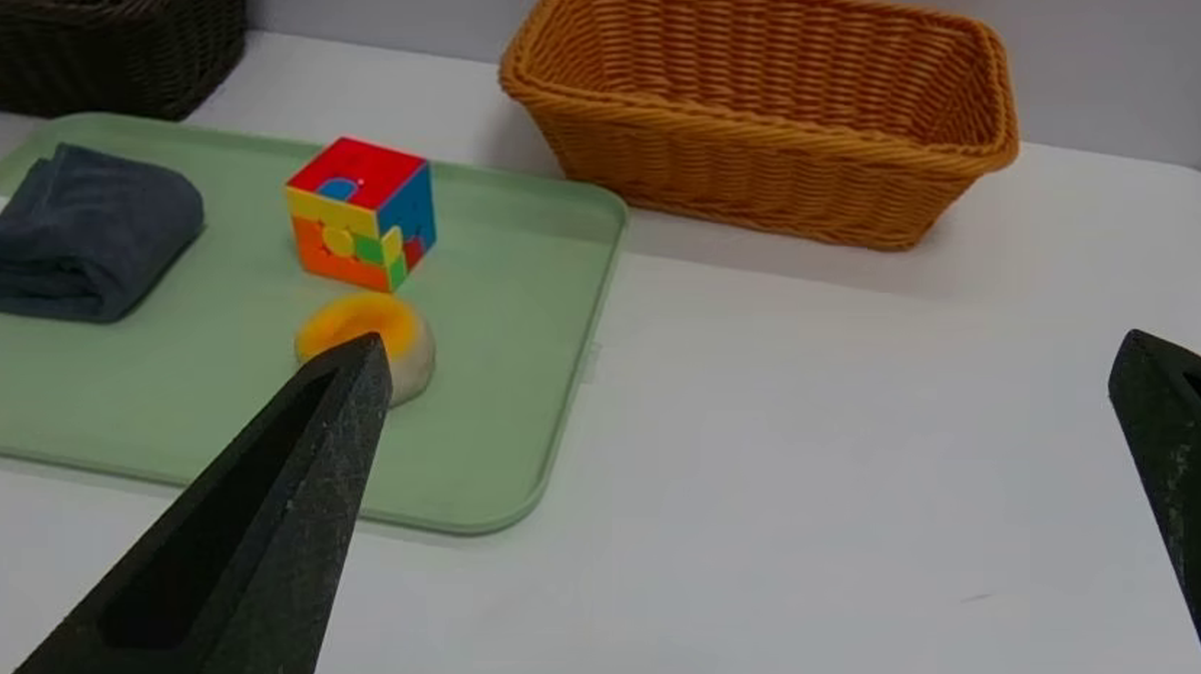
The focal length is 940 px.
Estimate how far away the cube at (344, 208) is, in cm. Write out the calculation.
True size ~ 8.2 cm
Opposite edges: (285, 192), (435, 234)
Apparent size = sqrt((435 - 285)**2 + (234 - 192)**2) = 156 px
Distance from the camera = focal length * true size / apparent size = 940 * 8.2 / 156 = 49.4 cm
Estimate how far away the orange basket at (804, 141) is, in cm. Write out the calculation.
True size ~ 28.7 cm
Opposite edges: (501, 65), (1016, 147)
Apparent size = sqrt((1016 - 501)**2 + (147 - 65)**2) = 521 px
Distance from the camera = focal length * true size / apparent size = 940 * 28.7 / 521 = 51.8 cm
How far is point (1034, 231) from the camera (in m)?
0.603
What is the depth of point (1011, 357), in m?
0.512
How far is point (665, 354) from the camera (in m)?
0.495
